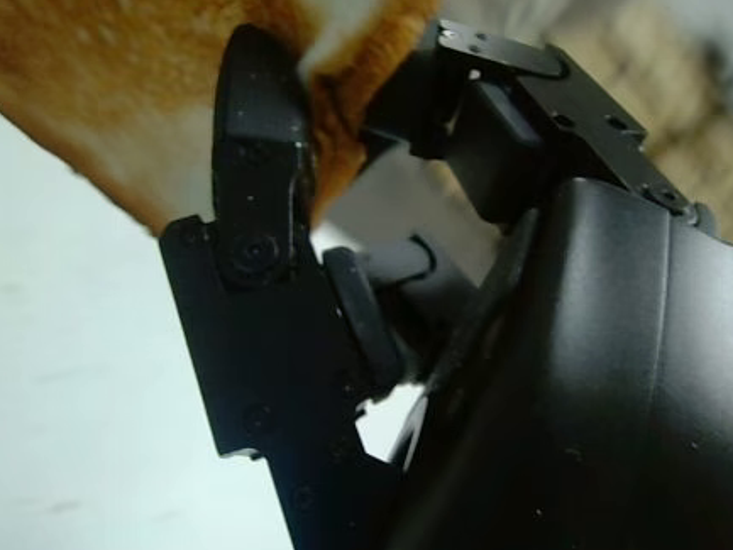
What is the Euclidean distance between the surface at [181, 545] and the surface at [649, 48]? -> 135 inches
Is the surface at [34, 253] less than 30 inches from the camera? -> Yes
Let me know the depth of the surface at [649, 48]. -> 113 inches
